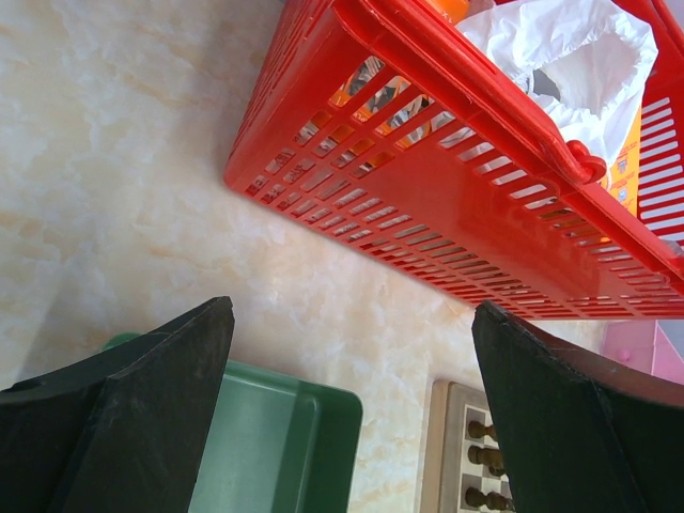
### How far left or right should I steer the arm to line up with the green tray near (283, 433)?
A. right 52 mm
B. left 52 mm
B

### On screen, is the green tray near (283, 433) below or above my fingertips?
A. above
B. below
B

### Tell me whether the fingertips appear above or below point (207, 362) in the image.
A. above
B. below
A

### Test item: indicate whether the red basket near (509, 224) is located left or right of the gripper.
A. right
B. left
A

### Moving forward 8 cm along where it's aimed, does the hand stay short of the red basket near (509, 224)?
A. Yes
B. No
A

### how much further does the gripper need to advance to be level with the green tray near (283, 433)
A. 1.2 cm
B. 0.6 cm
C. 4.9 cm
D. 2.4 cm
D

